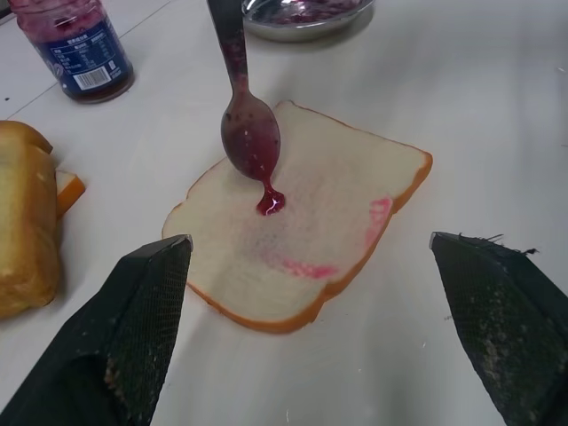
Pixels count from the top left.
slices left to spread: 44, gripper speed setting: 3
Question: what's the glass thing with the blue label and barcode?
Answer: a jar

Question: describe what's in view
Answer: A spoon drips dark red jam onto a slice of white bread on a white table, with a jar, a loaf and a metal dish nearby and dark gripper fingers at the edges.

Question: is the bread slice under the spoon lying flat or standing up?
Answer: It's lying flat on the table.

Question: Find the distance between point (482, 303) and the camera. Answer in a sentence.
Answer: I'd say 0.079 m.

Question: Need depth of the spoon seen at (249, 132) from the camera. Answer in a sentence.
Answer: It's 0.161 m away.

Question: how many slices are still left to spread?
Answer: There are 44 slices left to spread.

